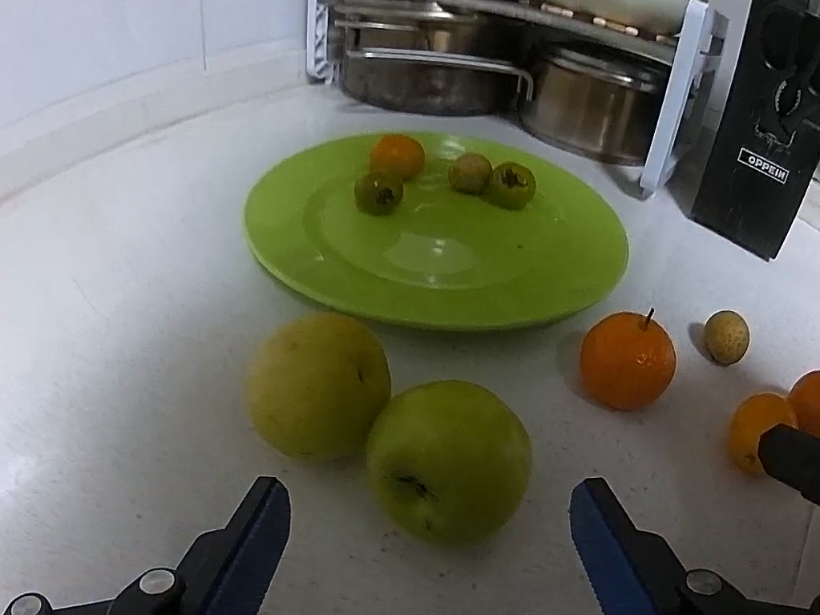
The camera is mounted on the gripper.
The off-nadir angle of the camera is 50 deg.
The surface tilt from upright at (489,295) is 72 deg.
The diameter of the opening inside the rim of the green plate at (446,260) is 19.9 cm.
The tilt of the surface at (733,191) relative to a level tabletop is 85 deg.
